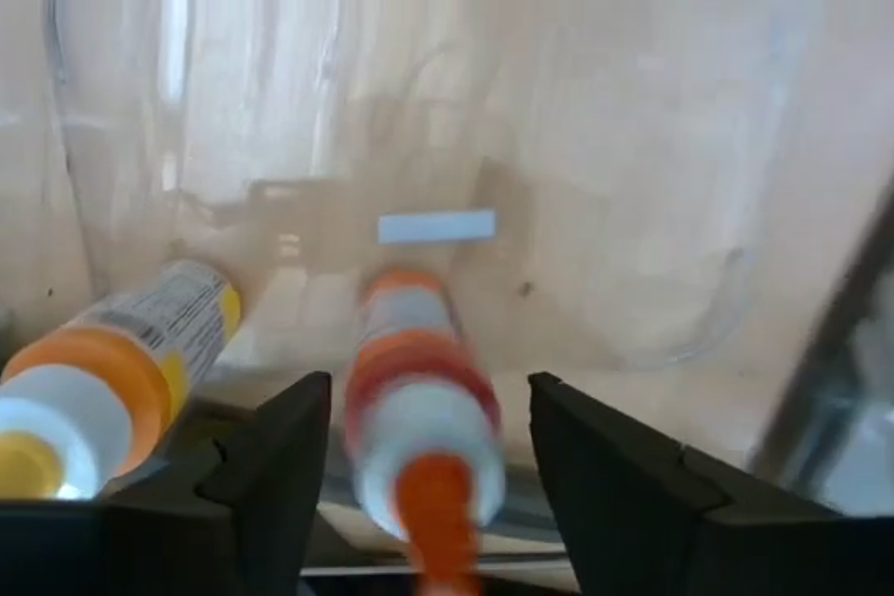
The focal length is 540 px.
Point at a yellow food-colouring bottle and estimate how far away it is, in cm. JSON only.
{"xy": [80, 411], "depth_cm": 9.9}
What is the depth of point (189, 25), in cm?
16.3
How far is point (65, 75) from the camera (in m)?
0.17
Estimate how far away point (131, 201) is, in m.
0.18
